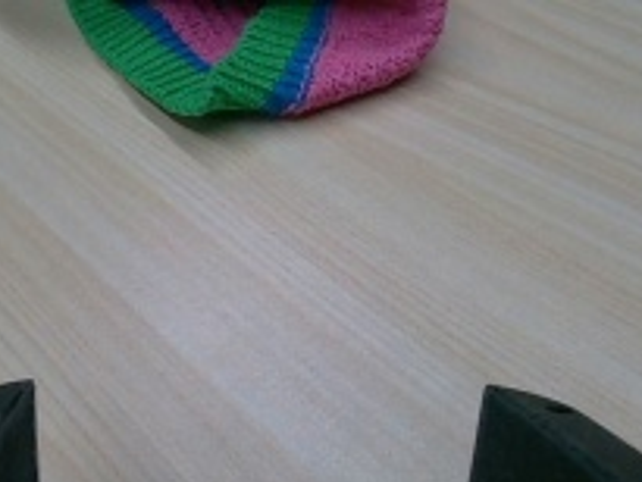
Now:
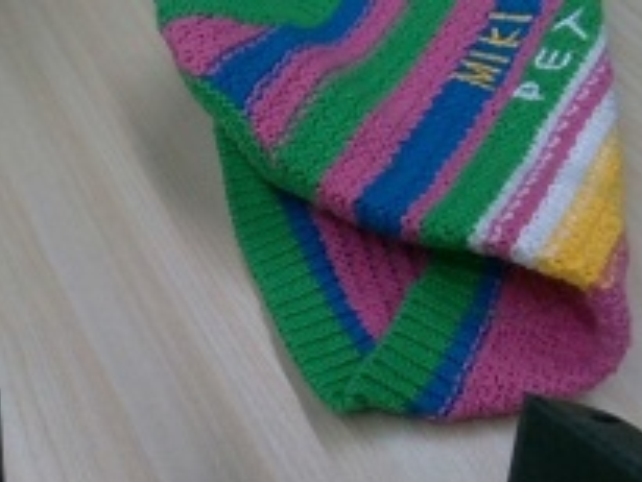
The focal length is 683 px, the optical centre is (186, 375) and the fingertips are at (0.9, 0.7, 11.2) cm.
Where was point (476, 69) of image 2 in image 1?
out of view
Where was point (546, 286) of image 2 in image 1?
[371, 4]
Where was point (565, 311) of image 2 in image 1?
[390, 11]
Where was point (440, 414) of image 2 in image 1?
[298, 100]
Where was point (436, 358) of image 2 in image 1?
[284, 59]
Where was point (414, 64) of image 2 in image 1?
out of view
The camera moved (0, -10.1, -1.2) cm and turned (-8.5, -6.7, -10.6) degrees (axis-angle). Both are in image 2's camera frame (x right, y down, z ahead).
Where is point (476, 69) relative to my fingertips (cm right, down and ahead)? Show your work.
In image 1: out of view, so can't triangulate
Depth ≈ 21.6 cm
Right of the camera = (x - centre x) × depth / focal length = (476 - 186) × 21.6 / 683 = 9.2 cm
Down from the camera = (y - centre y) × depth / focal length = (69 - 375) × 21.6 / 683 = -9.7 cm
From the fingertips = (right, down, depth) - fingertips = (9.2, -9.7, 21.6) - (0.9, 0.7, 11.2) = (8.3, -10.4, 10.4) cm
Between the fingers? no
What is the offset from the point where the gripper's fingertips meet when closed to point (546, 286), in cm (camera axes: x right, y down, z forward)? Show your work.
In image 1: (371, 4)
Lens distortion: small
Without the rotation = (371, 4) rotated by (8.5, 6.7, 10.6) degrees = (570, -106)
Parallax in y = -106 - 286 = -392 px
Pixels from centre = -106 - 375 = -481 px
Depth = (focal length × move down - pixels from centre × move ahead) / parallax = (683 × (-10.1) - (-481) × (-1.2)) / (-392) = (-6898.3 - 577.2) / (-392) = -7475.5 / (-392) = 19.1 cm
Right of the camera = (x - centre x) × depth / focal length = (546 - 186) × 19.1 / 683 = 10.1 cm
Down from the camera = (y - centre y) × depth / focal length = (286 - 375) × 19.1 / 683 = -2.5 cm
From the fingertips = (right, down, depth) - fingertips = (10.1, -2.5, 19.1) - (0.9, 0.7, 11.2) = (9.2, -3.2, 7.9) cm
Between the fingers? no
